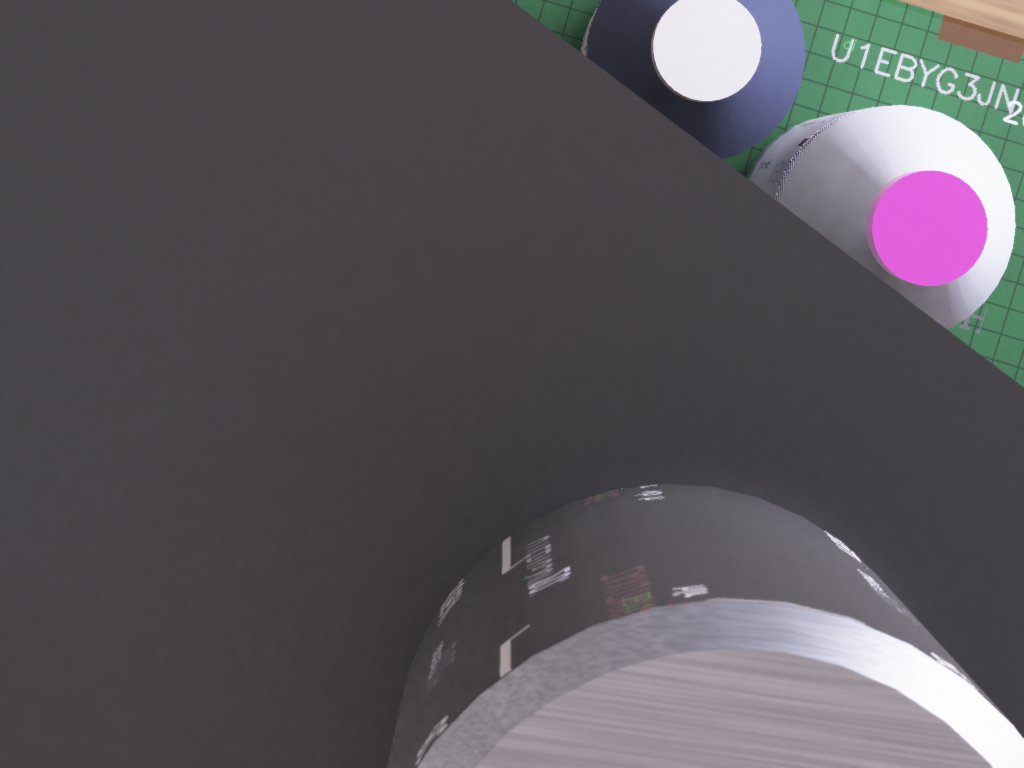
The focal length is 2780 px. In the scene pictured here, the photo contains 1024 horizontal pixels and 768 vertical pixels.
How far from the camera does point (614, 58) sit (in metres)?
0.806

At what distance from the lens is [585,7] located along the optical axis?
919 millimetres

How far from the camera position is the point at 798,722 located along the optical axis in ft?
0.879

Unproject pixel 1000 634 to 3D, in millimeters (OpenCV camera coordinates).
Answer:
(66, 34, 378)

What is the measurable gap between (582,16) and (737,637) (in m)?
0.667

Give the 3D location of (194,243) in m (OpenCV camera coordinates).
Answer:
(-0.043, -0.019, 0.374)

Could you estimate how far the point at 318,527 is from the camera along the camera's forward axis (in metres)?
0.377

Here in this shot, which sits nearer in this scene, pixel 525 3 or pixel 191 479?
pixel 191 479

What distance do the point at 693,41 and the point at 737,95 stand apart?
0.096 feet

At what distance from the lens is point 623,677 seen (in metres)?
0.267

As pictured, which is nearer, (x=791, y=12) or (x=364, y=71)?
(x=364, y=71)

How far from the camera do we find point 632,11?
802 millimetres

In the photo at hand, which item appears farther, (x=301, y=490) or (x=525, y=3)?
(x=525, y=3)

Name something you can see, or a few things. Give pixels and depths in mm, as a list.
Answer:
- bottle (704, 63): 772 mm

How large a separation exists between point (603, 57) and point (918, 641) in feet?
1.779

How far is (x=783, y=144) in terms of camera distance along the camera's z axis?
2.841ft

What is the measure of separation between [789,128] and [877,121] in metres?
0.149

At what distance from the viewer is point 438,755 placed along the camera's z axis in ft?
0.889
